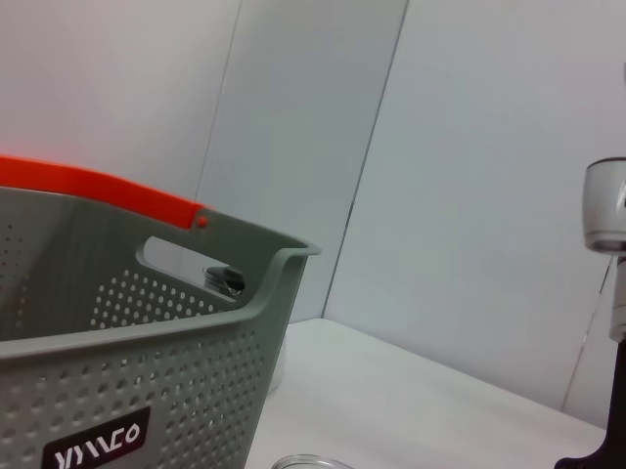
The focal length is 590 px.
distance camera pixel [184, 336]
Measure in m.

0.293 metres

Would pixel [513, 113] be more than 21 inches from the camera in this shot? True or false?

True

